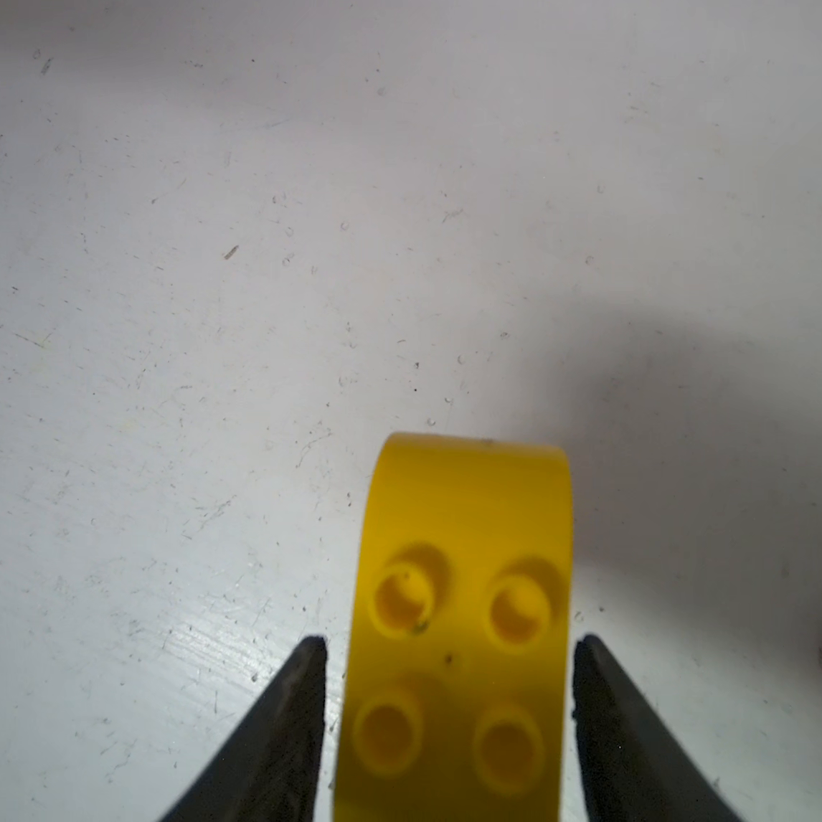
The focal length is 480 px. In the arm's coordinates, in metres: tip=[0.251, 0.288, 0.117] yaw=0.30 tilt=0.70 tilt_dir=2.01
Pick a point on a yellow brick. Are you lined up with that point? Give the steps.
Yellow brick: at (459, 558)
Where the gripper would land if lowered vertically: (453, 662)
Offset right in the image ≈ 0.004 m
Offset up in the image ≈ 0.021 m
Image right, in the arm's axes = (cos(yaw), sin(yaw)) = (cos(0.30), sin(0.30)) = (0.955, 0.296)
Image up, in the arm's axes = (-sin(yaw), cos(yaw)) = (-0.296, 0.955)
Move = offset right · image right + offset up · image up = 0.004 · (0.955, 0.296) + 0.021 · (-0.296, 0.955) = (-0.002, 0.021) m
Goal = tip + move = (0.251, 0.288) + (-0.002, 0.021) = (0.249, 0.309) m
Length of the move = √((-0.002)² + 0.021²) = 0.021 m
Lined up (within 0.02 m)? 0.021 ≥ 0.02, so no
